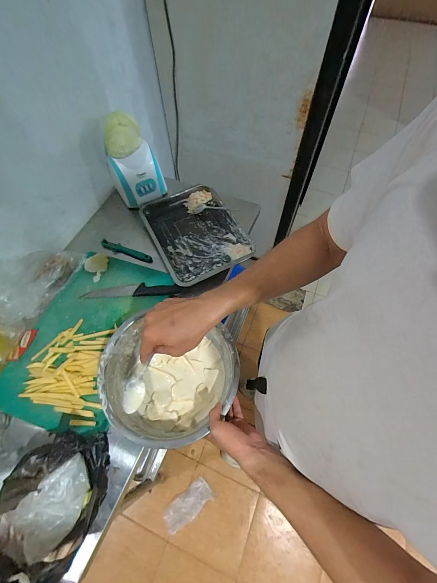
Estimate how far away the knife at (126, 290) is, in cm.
70.5
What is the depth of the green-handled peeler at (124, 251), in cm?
78.9
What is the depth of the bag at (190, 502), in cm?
111.2
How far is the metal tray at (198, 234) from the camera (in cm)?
80.9
